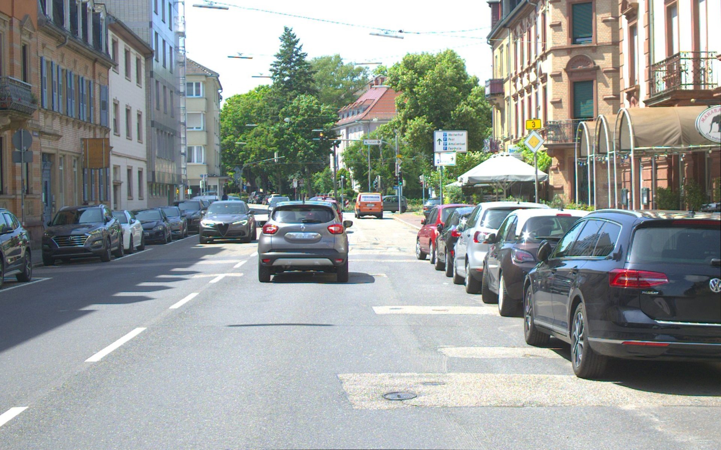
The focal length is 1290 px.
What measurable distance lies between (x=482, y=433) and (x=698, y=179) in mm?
26977

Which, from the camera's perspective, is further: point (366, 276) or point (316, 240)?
point (366, 276)

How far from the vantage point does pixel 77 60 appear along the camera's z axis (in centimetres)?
5058

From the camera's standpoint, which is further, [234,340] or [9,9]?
[9,9]

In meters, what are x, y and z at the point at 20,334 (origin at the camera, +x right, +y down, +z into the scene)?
(-4.00, 1.35, 15.24)

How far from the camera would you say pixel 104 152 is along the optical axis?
53.8 metres

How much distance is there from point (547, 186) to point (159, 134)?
22.7m

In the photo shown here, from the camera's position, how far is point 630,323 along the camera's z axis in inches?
401

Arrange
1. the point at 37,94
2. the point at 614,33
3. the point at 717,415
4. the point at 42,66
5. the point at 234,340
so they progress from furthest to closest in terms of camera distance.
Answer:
the point at 614,33
the point at 42,66
the point at 37,94
the point at 234,340
the point at 717,415

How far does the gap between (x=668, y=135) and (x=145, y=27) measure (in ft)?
156

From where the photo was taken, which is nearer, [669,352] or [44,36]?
[669,352]

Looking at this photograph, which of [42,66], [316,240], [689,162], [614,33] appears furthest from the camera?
[614,33]

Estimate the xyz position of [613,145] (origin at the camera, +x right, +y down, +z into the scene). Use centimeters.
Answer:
(664, -194, 3347)

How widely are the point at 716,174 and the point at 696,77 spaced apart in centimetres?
275

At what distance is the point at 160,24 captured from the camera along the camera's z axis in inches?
2838

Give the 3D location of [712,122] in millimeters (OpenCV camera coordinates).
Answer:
(7784, -2154, 28275)

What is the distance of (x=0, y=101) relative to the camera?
36890 mm

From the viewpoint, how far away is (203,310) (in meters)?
18.3

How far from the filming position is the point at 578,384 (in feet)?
35.9

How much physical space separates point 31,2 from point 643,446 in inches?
1493

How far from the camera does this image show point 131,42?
6315cm

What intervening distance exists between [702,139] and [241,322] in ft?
52.2

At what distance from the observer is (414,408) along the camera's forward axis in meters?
9.63
